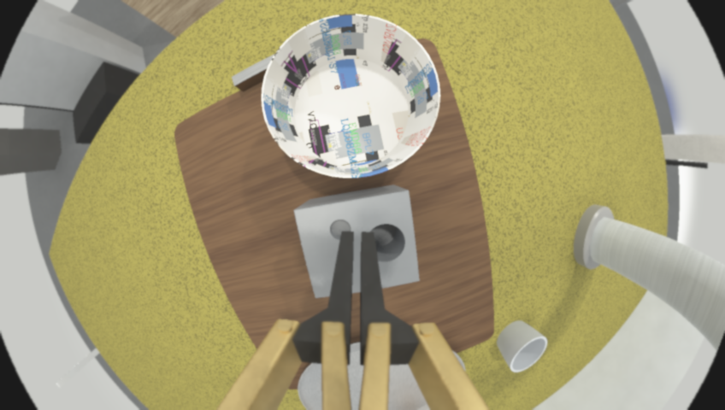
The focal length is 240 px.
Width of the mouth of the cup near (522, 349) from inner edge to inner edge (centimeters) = 5.2
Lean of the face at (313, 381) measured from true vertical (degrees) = 69
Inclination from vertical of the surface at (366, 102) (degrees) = 90
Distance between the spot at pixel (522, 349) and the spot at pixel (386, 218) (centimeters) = 28.6
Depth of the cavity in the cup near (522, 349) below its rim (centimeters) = 3.9
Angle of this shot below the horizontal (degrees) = 81
